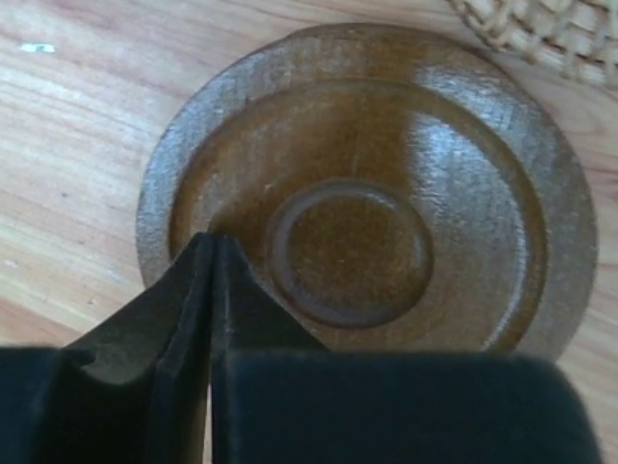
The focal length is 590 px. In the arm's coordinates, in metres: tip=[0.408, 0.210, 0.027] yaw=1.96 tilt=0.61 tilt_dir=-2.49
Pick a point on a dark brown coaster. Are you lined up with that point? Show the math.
Dark brown coaster: at (402, 195)
Where the gripper would land if lowered vertically: (224, 233)
Offset right in the image ≈ 0.045 m
Offset up in the image ≈ 0.016 m
Image right, in the arm's axes = (cos(yaw), sin(yaw)) = (cos(1.96), sin(1.96)) = (-0.379, 0.925)
Image up, in the arm's axes = (-sin(yaw), cos(yaw)) = (-0.925, -0.379)
Move = offset right · image right + offset up · image up = 0.045 · (-0.379, 0.925) + 0.016 · (-0.925, -0.379) = (-0.032, 0.036) m
Goal = tip + move = (0.408, 0.210) + (-0.032, 0.036) = (0.376, 0.246) m
Distance to move = √((-0.032)² + 0.036²) = 0.048 m
Lined up (within 0.02 m)? 0.048 ≥ 0.02, so no
